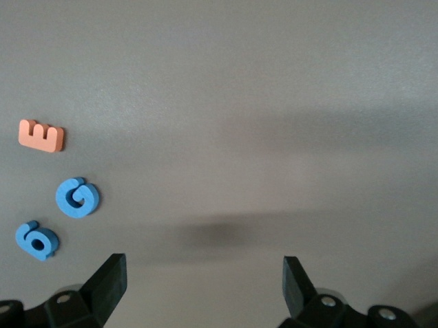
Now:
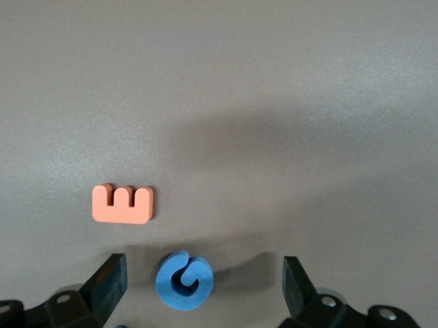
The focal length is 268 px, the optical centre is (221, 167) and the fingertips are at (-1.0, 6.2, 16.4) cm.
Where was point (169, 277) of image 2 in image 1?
[65, 192]
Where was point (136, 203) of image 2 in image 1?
[47, 137]
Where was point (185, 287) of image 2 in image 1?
[75, 202]
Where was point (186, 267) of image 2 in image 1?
[77, 188]
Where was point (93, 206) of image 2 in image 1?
[19, 133]
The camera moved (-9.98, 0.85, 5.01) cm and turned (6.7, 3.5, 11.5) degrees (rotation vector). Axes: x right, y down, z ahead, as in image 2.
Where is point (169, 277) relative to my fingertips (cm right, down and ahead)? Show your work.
Same point in image 1: (65, 192)
Lens distortion: small
Corrected for the turn = (65, 192) rotated by (-6.7, -3.5, -11.5) degrees = (50, 260)
Parallax in x = 50 − 169 = -119 px
Pixels from centre = 50 − 221 = -171 px
Depth = (focal length × move right − pixels from centre × move ahead) / parallax = (268 × (-9.98) − (-171) × 5.01) / (-119) = (-2674.64 − (-856.71)) / (-119) = -1817.93 / (-119) = 15.3 cm
Right of the camera = (x − centre x) × depth / focal length = (169 − 221) × 15.3 / 268 = -3.0 cm
Down from the camera = (y − centre y) × depth / focal length = (277 − 167) × 15.3 / 268 = 6.3 cm
From the fingertips = (right, down, depth) − fingertips = (-3.0, 6.3, 15.3) − (-1.0, 6.2, 16.4) = (-2.0, 0.1, -1.1) cm
If I closed now, would that point be between the fingertips? yes
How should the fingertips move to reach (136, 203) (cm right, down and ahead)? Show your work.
Same point in image 1: (47, 137)
Lens distortion: small
Corrected for the turn = (47, 137) rotated by (-6.7, -3.5, -11.5) degrees = (23, 206)
Parallax in x = 23 − 136 = -113 px
Pixels from centre = 23 − 221 = -198 px
Depth = (focal length × move right − pixels from centre × move ahead) / parallax = (268 × (-9.98) − (-198) × 5.01) / (-113) = (-2674.64 − (-991.98)) / (-113) = -1682.66 / (-113) = 14.9 cm
Right of the camera = (x − centre x) × depth / focal length = (136 − 221) × 14.9 / 268 = -4.7 cm
Down from the camera = (y − centre y) × depth / focal length = (203 − 167) × 14.9 / 268 = 2.0 cm
From the fingertips = (right, down, depth) − fingertips = (-4.7, 2.0, 14.9) − (-1.0, 6.2, 16.4) = (-3.7, -4.2, -1.5) cm
If I closed now, would that point be between the fingertips? no
